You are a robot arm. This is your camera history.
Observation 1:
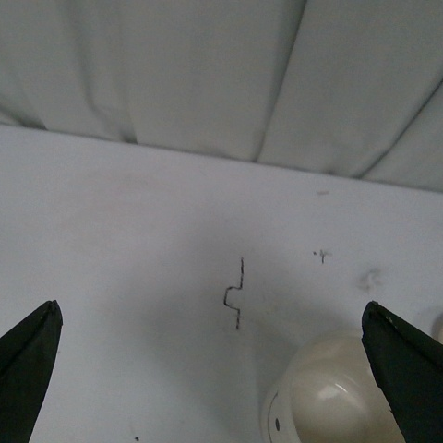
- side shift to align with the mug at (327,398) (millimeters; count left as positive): -113
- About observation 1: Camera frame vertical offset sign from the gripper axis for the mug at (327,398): down
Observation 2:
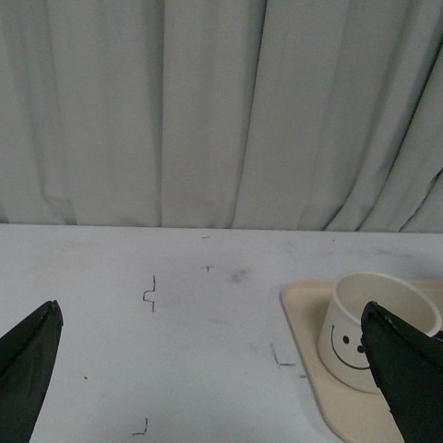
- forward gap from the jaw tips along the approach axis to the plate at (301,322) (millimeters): 248
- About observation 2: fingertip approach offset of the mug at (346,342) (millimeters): 165
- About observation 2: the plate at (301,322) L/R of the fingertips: right
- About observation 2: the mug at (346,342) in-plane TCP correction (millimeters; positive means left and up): -156, -195
